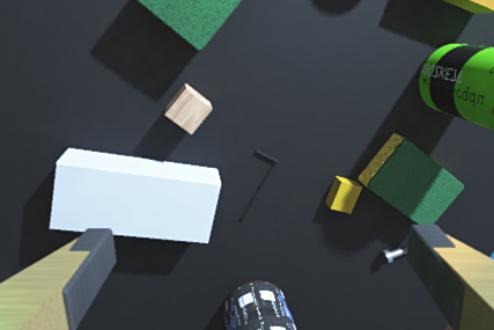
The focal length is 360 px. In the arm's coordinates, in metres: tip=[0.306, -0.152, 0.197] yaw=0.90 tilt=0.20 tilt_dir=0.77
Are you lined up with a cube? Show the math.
Cube: at (187, 109)
Spot straight below the gripper: (205, 93)
Offset right in the picture ~ -0.018 m
Offset up in the picture ~ -0.008 m
Picture right, in the arm's axes = (cos(yaw), sin(yaw)) = (cos(0.90), sin(0.90)) = (0.622, 0.783)
Picture up, in the arm's axes = (-sin(yaw), cos(yaw)) = (-0.783, 0.622)
Move = offset right * picture right + offset up * picture up = -0.018 * (0.622, 0.783) + (-0.008) * (-0.783, 0.622) = (-0.005, -0.019) m
Goal = tip + move = (0.306, -0.152) + (-0.005, -0.019) = (0.301, -0.171) m
Length of the move = sqrt((-0.005)**2 + (-0.019)**2) = 0.01965 m
Lined up (within 0.02 m)? 0.01965 < 0.02, so yes
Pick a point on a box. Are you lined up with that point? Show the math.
Box: at (133, 196)
Spot straight below the gripper: (205, 93)
Offset right in the picture ~ -0.072 m
Offset up in the picture ~ -0.084 m
Picture right, in the arm's axes = (cos(yaw), sin(yaw)) = (cos(0.90), sin(0.90)) = (0.622, 0.783)
Picture up, in the arm's axes = (-sin(yaw), cos(yaw)) = (-0.783, 0.622)
Move = offset right * picture right + offset up * picture up = -0.072 * (0.622, 0.783) + (-0.084) * (-0.783, 0.622) = (0.021, -0.109) m
Goal = tip + move = (0.306, -0.152) + (0.021, -0.109) = (0.327, -0.261) m
Length of the move = sqrt(0.021**2 + (-0.109)**2) = 0.111 m
Lined up (within 0.02 m)? 0.111 >= 0.02, so no
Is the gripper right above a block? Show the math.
Block: at (343, 195)
Spot straight below the gripper: (205, 93)
Offset right in the picture ~ 0.144 m
Offset up in the picture ~ -0.119 m
Picture right, in the arm's axes = (cos(yaw), sin(yaw)) = (cos(0.90), sin(0.90)) = (0.622, 0.783)
Picture up, in the arm's axes = (-sin(yaw), cos(yaw)) = (-0.783, 0.622)
Move = offset right * picture right + offset up * picture up = 0.144 * (0.622, 0.783) + (-0.119) * (-0.783, 0.622) = (0.183, 0.039) m
Goal = tip + move = (0.306, -0.152) + (0.183, 0.039) = (0.489, -0.113) m
Length of the move = sqrt(0.183**2 + 0.039**2) = 0.187 m
Lined up (within 0.02 m)? 0.187 >= 0.02, so no
